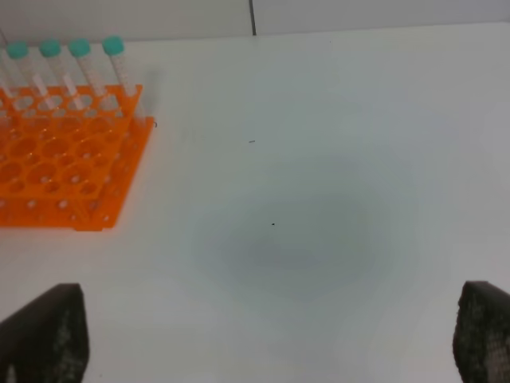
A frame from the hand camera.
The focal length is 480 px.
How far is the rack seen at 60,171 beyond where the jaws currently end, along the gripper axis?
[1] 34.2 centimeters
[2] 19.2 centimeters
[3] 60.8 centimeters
1
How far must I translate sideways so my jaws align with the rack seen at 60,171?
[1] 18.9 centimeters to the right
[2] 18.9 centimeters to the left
2
